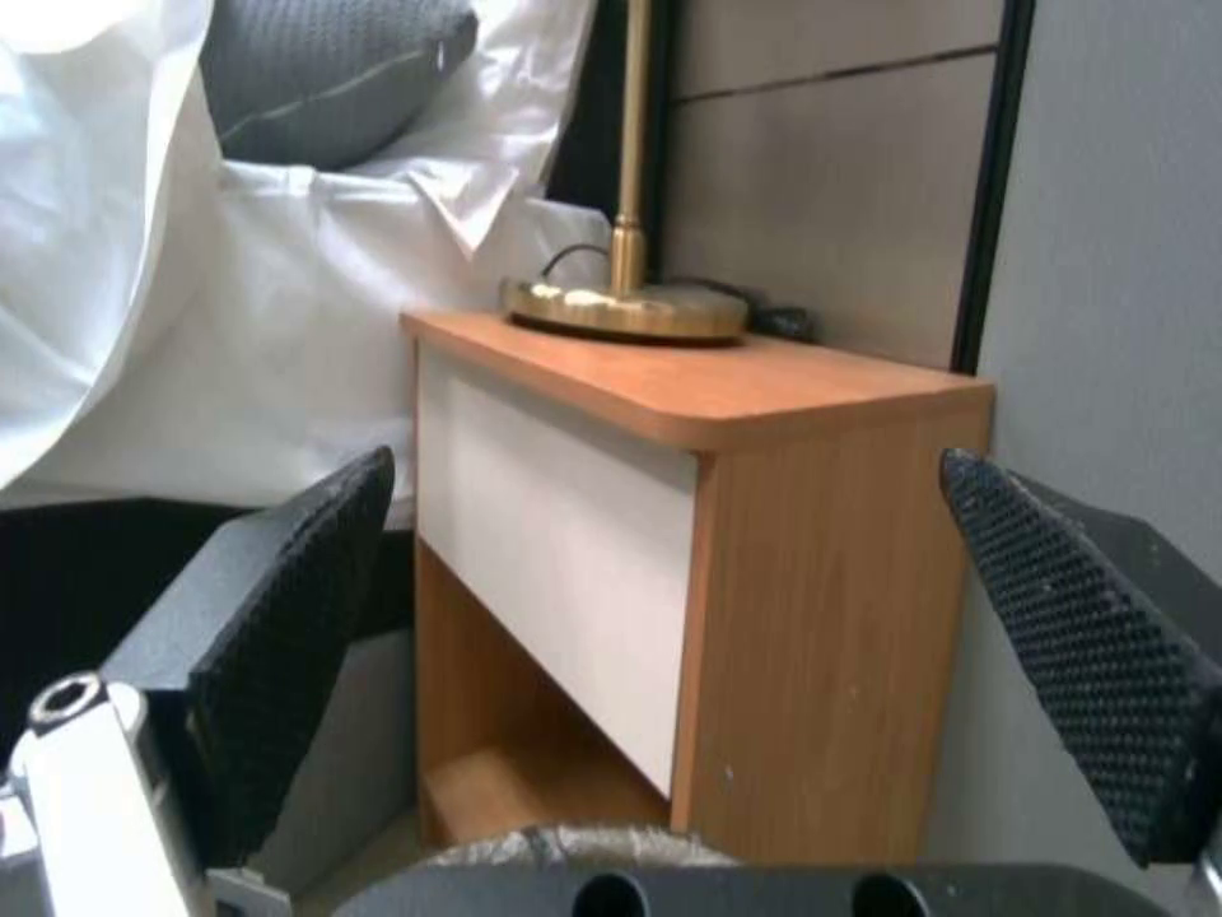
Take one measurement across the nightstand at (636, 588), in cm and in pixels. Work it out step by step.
True size ≈ 47.3 cm
Endpoints: (416, 576), (960, 606)
Apparent size = sqrt((960 - 416)^2 + (606 - 576)^2) = 545 px
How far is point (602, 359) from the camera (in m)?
0.387
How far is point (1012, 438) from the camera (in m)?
0.436
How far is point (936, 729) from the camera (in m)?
0.496
